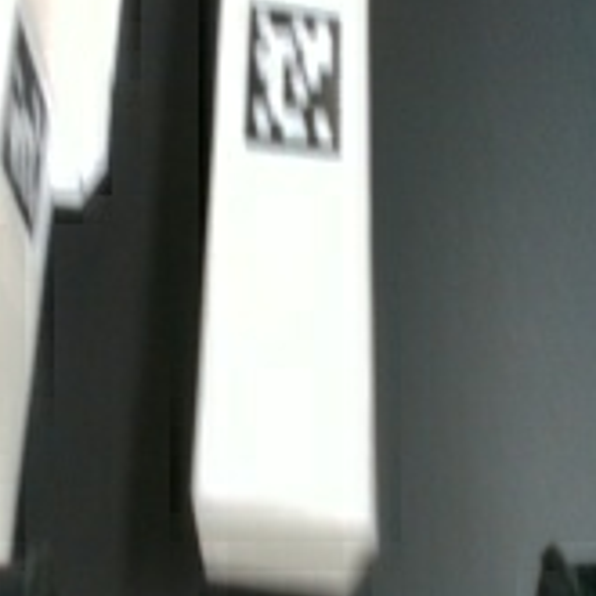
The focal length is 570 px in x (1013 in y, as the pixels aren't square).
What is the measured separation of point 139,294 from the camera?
0.14m

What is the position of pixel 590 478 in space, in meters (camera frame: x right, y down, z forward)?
(0.066, 0.023, 0.135)

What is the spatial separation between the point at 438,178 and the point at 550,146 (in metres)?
0.03

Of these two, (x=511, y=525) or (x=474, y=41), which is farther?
(x=474, y=41)

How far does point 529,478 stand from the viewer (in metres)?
0.13

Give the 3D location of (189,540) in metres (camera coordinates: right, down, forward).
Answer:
(-0.023, 0.030, 0.122)

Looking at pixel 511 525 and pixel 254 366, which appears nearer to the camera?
pixel 254 366

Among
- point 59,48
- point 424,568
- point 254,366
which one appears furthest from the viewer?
point 59,48

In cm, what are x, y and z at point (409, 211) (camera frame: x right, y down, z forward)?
(2.9, -1.3, 14.9)

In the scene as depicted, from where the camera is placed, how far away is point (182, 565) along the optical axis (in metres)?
0.12

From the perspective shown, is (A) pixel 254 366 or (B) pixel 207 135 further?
(B) pixel 207 135

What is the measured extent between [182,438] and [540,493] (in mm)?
81

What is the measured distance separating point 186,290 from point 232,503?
4.8 centimetres

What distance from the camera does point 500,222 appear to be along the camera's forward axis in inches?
5.92

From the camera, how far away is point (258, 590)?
0.397 ft

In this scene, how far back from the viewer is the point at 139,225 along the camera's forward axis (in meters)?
0.14

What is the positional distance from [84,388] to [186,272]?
28 mm

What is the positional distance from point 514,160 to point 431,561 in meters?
0.07

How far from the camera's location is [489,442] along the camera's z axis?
0.442ft

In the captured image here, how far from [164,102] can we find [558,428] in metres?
0.11

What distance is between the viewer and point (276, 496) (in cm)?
9.8

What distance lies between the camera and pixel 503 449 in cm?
13.5

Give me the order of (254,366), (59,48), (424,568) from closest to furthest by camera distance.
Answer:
1. (254,366)
2. (424,568)
3. (59,48)
